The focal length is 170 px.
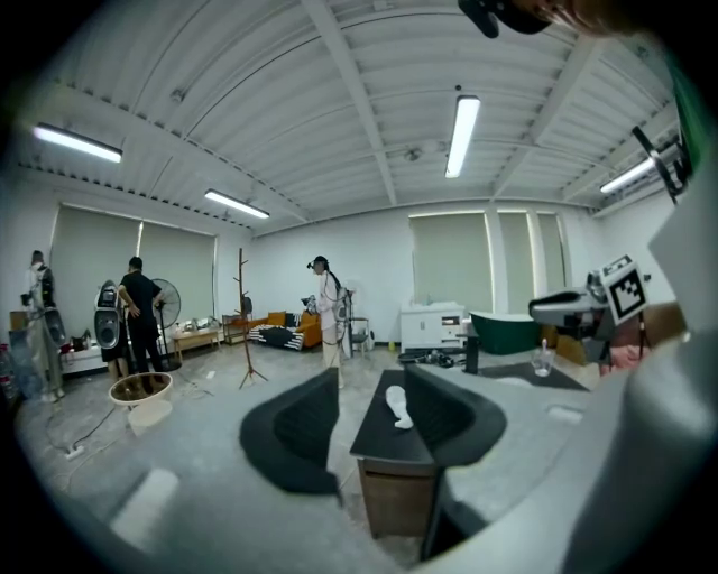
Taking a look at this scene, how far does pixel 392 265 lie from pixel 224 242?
374.0cm

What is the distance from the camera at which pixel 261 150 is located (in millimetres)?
1495

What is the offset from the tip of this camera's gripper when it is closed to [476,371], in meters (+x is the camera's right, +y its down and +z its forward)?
(0.442, 0.314, 0.484)

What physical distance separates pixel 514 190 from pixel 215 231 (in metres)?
6.09

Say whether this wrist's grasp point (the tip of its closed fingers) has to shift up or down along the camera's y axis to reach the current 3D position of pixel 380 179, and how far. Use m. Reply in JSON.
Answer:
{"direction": "up", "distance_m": 1.692}

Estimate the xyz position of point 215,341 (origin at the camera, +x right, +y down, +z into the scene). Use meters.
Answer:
(-3.022, 1.135, 2.590)

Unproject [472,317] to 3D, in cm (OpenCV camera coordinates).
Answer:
(165.6, 53.6, 242.5)

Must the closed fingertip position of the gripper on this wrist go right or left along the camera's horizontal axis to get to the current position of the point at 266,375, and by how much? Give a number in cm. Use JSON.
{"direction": "left", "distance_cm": 137.9}

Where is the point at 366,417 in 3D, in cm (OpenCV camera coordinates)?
(-0.7, 40.7, 43.7)

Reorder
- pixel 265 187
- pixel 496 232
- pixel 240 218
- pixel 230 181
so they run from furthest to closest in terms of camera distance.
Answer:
1. pixel 240 218
2. pixel 496 232
3. pixel 265 187
4. pixel 230 181

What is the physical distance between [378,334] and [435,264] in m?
1.69

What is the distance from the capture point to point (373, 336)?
3094mm

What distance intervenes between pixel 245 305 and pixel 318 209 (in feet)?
7.79

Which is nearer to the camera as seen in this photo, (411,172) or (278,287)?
(411,172)

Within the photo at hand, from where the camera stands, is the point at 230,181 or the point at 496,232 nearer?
the point at 230,181

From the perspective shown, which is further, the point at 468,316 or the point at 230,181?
the point at 468,316

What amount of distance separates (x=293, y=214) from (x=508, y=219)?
4187mm

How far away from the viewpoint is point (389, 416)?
0.43 m

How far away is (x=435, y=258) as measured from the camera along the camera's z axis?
296.9 cm

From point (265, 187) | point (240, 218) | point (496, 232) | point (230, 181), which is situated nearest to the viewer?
point (230, 181)

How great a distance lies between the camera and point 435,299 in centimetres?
296.3

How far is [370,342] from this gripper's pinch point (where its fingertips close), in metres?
3.03

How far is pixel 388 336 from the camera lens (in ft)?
10.07

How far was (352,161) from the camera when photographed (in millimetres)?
1960

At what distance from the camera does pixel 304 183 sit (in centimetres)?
231.9

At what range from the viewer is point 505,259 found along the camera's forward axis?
265.6cm

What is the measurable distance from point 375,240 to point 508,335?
2.77 metres
